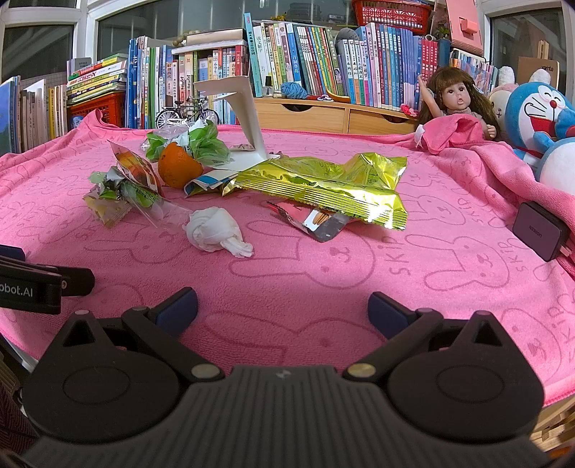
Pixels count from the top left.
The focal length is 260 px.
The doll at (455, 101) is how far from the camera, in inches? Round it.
17

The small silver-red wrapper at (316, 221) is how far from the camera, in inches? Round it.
8

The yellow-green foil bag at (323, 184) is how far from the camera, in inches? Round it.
7

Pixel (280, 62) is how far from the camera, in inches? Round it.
23

